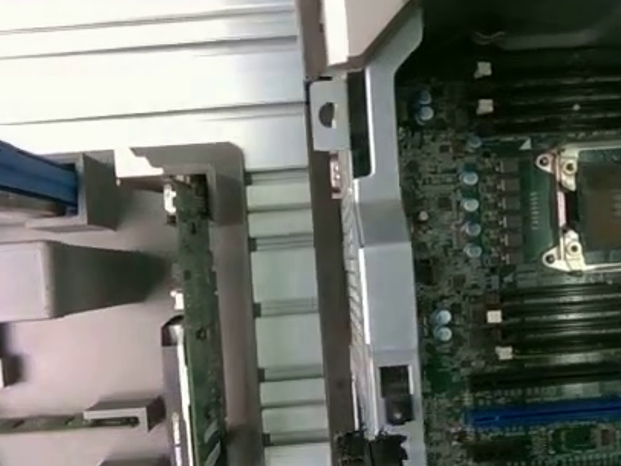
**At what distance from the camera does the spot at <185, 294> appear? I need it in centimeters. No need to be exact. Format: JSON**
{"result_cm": 28}

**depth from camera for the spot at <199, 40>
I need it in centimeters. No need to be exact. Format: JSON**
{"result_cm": 37}

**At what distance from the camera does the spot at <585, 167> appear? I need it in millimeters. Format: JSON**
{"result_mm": 341}

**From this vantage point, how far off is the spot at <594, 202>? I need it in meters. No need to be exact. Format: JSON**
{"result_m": 0.34}

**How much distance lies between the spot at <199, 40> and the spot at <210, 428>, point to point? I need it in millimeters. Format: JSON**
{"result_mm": 227}

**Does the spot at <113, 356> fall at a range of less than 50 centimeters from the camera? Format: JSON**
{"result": true}

